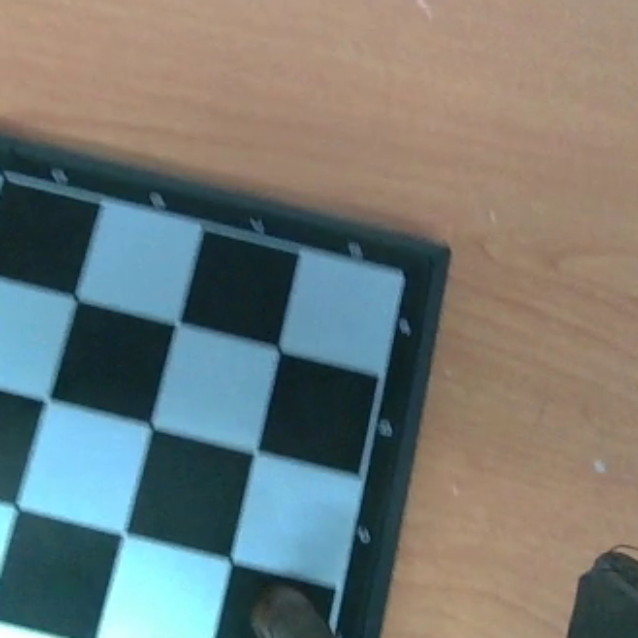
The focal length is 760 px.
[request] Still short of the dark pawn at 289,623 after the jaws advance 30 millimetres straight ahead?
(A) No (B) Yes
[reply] (B) Yes
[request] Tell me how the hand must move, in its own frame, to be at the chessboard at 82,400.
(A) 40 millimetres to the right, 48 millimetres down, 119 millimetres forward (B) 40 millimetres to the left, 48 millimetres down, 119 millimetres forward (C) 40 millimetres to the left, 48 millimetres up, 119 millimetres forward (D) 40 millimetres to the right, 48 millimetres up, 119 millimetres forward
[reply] (B) 40 millimetres to the left, 48 millimetres down, 119 millimetres forward
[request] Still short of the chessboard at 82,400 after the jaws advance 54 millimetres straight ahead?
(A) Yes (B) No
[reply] (A) Yes
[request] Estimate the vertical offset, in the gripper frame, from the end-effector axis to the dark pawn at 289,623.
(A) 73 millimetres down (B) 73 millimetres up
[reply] (A) 73 millimetres down
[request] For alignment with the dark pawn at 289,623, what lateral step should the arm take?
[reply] 18 millimetres to the right.
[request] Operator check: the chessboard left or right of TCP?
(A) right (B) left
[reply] (B) left
